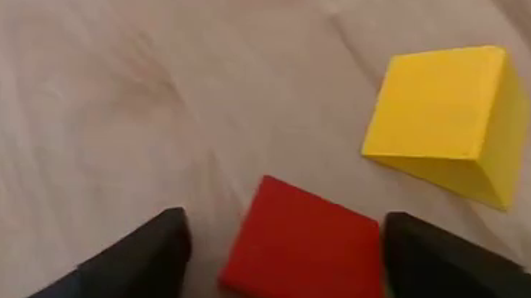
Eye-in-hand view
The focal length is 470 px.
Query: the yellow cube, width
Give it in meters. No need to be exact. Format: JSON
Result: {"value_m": 0.04}
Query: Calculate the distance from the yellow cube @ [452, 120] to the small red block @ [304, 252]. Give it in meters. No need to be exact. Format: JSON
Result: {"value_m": 0.04}
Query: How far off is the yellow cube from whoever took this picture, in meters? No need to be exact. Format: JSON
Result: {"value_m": 0.10}
